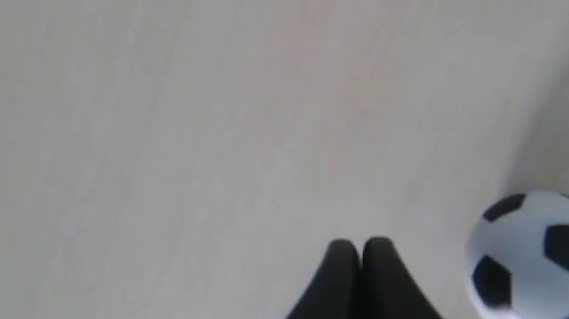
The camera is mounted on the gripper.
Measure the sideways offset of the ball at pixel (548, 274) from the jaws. 3.7 cm right
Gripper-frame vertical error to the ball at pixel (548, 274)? 0.3 cm up
